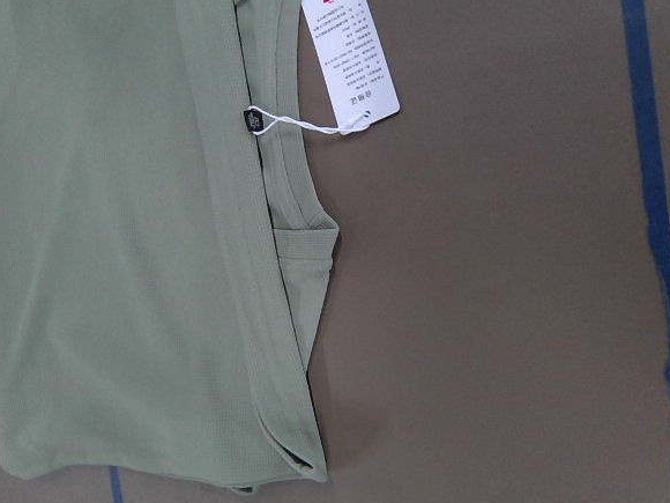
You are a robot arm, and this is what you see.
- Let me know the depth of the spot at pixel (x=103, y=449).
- Approximately 16.6 inches.
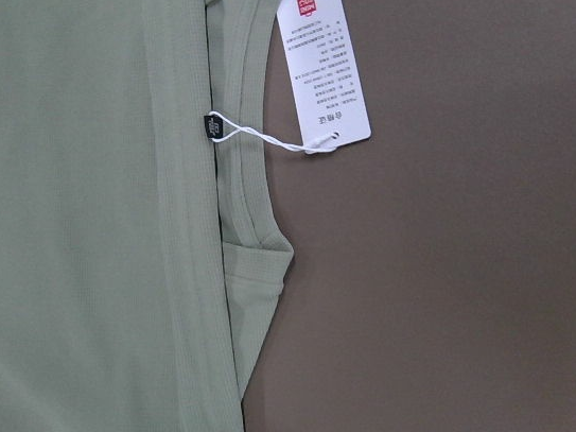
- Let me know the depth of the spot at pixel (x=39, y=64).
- Approximately 14.2 inches.
